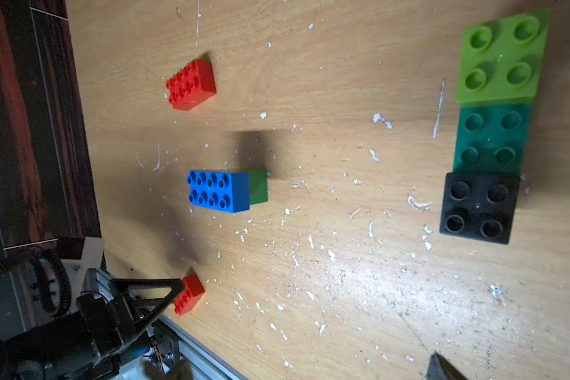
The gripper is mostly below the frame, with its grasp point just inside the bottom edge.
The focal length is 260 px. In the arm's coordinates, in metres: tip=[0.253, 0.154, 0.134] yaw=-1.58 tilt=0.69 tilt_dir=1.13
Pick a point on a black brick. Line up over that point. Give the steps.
Black brick: pixel (478, 208)
Going straight down, the gripper lands at: (409, 266)
Error right in the picture ≈ 0.041 m
Error up in the picture ≈ 0.049 m
Picture right, in the arm's axes = (cos(yaw), sin(yaw)) = (cos(-1.58), sin(-1.58)) = (-0.009, -1.000)
Picture up, in the arm's axes = (-sin(yaw), cos(yaw)) = (1.000, -0.009)
Move = error right × picture right + error up × picture up = 0.041 × (-0.009, -1.000) + 0.049 × (1.000, -0.009) = (0.049, -0.041) m
Goal = tip + move = (0.253, 0.154) + (0.049, -0.041) = (0.302, 0.113) m
Length of the move = √(0.049² + (-0.041)²) = 0.064 m
Lined up before moving (within 0.02 m)? 0.064 ≥ 0.02, so no
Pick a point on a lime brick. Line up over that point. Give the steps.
Lime brick: pixel (502, 56)
Going straight down, the gripper lands at: (409, 266)
Error right in the picture ≈ 0.042 m
Error up in the picture ≈ 0.113 m
Picture right, in the arm's axes = (cos(yaw), sin(yaw)) = (cos(-1.58), sin(-1.58)) = (-0.009, -1.000)
Picture up, in the arm's axes = (-sin(yaw), cos(yaw)) = (1.000, -0.009)
Move = error right × picture right + error up × picture up = 0.042 × (-0.009, -1.000) + 0.113 × (1.000, -0.009) = (0.113, -0.043) m
Goal = tip + move = (0.253, 0.154) + (0.113, -0.043) = (0.366, 0.111) m
Length of the move = √(0.113² + (-0.043)²) = 0.121 m
Lined up before moving (within 0.02 m)? 0.121 ≥ 0.02, so no
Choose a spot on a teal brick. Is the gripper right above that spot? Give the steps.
Teal brick: pixel (491, 138)
Going straight down, the gripper lands at: (409, 266)
Error right in the picture ≈ 0.041 m
Error up in the picture ≈ 0.082 m
Picture right, in the arm's axes = (cos(yaw), sin(yaw)) = (cos(-1.58), sin(-1.58)) = (-0.009, -1.000)
Picture up, in the arm's axes = (-sin(yaw), cos(yaw)) = (1.000, -0.009)
Move = error right × picture right + error up × picture up = 0.041 × (-0.009, -1.000) + 0.082 × (1.000, -0.009) = (0.082, -0.042) m
Goal = tip + move = (0.253, 0.154) + (0.082, -0.042) = (0.335, 0.112) m
Length of the move = √(0.082² + (-0.042)²) = 0.092 m
Lined up (within 0.02 m)? 0.092 ≥ 0.02, so no
